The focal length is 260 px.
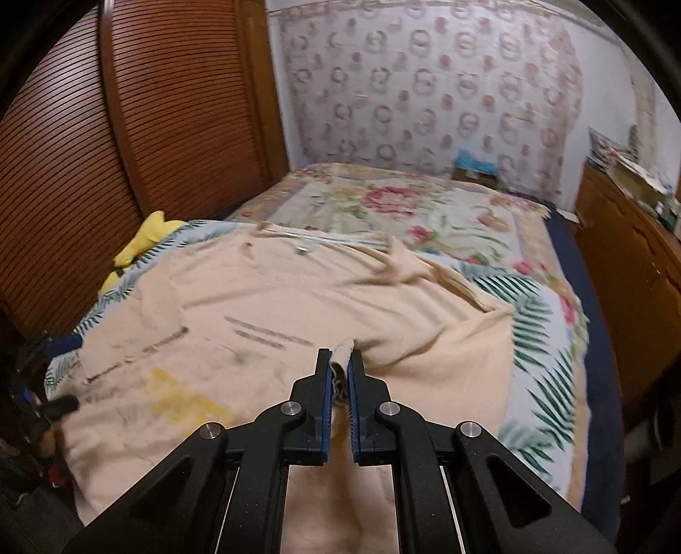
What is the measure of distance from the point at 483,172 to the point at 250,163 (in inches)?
55.27

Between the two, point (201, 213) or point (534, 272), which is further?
point (201, 213)

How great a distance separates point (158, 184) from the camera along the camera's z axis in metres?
0.781

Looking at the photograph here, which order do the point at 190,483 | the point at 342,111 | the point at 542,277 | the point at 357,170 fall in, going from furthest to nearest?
the point at 342,111 → the point at 357,170 → the point at 542,277 → the point at 190,483

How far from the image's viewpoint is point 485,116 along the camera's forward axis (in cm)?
132.3

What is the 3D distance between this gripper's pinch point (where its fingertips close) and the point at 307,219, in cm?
78.3

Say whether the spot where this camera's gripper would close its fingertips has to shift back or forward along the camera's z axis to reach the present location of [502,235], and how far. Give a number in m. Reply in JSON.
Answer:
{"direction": "forward", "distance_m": 0.600}

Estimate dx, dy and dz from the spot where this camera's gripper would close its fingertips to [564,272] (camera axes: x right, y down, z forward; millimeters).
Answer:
(654, -96, 443)

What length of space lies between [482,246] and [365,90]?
159.2cm

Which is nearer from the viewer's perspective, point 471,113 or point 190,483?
point 190,483

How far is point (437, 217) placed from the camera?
0.830 meters

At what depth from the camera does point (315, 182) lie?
1.165 meters

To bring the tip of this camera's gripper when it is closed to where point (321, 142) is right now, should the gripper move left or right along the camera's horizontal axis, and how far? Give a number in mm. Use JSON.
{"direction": "left", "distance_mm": 133}

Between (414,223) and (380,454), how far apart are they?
80.8 centimetres

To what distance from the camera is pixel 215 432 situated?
6.6 centimetres

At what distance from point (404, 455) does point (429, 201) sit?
100.7 centimetres

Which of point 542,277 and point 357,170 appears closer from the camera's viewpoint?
point 542,277

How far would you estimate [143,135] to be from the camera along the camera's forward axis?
2.099 ft

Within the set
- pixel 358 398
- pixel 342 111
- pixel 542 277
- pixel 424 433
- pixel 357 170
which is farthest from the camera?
pixel 342 111

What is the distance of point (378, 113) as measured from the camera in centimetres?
162.7

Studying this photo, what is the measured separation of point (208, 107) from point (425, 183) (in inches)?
40.22

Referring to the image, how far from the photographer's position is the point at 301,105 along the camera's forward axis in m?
1.770

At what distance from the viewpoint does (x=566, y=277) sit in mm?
551

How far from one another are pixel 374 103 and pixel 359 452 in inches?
82.18

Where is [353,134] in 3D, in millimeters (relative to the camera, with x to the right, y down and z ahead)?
(117, -1205, 1804)

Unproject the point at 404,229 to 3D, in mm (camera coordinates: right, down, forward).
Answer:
(198, -189, 771)

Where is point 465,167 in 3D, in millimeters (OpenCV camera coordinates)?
(846, -830, 1499)
